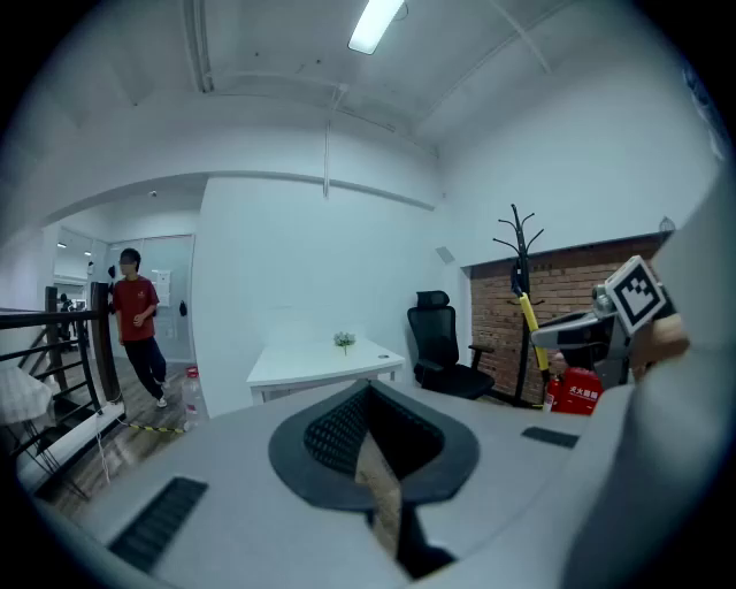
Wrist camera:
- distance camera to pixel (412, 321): 5.0 feet
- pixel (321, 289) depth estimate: 4.5 feet
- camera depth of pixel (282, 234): 4.2 feet
